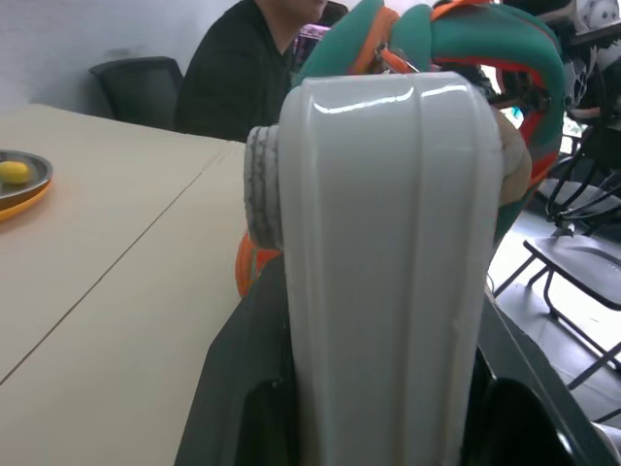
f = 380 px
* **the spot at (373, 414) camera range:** 6cm
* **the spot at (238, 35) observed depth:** 84cm
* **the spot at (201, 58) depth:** 84cm
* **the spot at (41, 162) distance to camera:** 45cm
